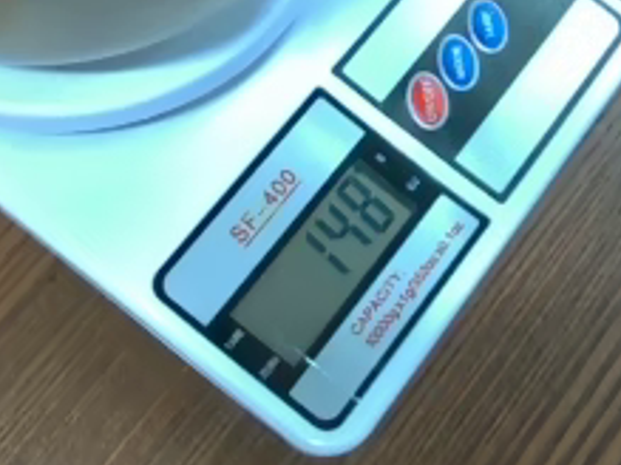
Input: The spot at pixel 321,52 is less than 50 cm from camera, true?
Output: Yes.
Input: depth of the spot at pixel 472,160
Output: Approximately 23.9 cm.
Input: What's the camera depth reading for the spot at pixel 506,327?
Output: Approximately 24.3 cm.
